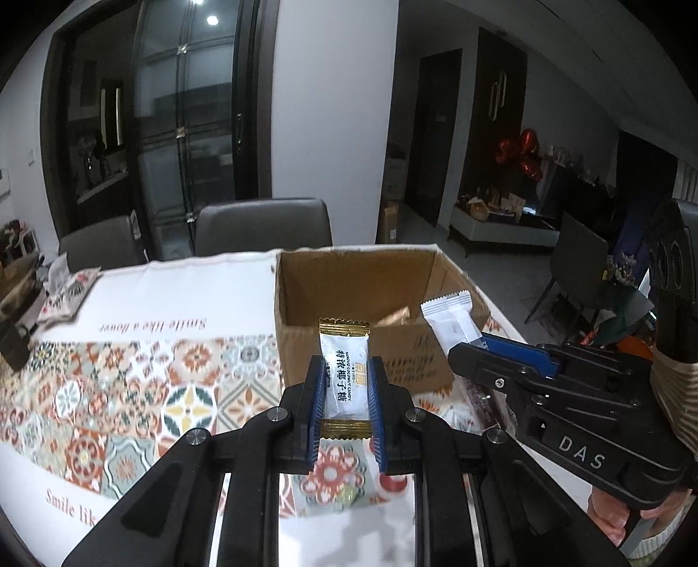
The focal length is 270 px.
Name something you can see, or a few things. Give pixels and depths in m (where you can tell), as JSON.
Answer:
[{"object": "white coconut candy", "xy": [344, 374], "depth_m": 0.118}, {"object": "cardboard box", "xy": [371, 317]}, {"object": "patterned desk", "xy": [130, 392], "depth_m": 0.298}]

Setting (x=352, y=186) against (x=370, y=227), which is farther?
(x=370, y=227)

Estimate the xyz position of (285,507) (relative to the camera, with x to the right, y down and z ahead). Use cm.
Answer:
(-6.6, 23.0, 22.1)

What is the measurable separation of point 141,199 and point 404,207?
301.8cm

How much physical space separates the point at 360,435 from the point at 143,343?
465 mm

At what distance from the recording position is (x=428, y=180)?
9.383 ft

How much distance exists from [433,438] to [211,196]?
62.49 inches

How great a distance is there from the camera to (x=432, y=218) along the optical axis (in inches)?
114.90

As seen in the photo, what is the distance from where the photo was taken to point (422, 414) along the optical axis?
0.078m

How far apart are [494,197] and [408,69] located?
2045mm

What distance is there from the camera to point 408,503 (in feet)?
0.760

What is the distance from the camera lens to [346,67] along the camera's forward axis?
95.0 cm

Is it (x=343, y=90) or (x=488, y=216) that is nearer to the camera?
(x=343, y=90)

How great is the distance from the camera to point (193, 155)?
113.5 centimetres

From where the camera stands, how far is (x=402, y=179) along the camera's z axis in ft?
11.074

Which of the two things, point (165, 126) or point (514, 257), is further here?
point (514, 257)

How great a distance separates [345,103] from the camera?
42.24 inches

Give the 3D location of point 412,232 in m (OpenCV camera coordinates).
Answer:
(0.692, -0.673, 2.689)
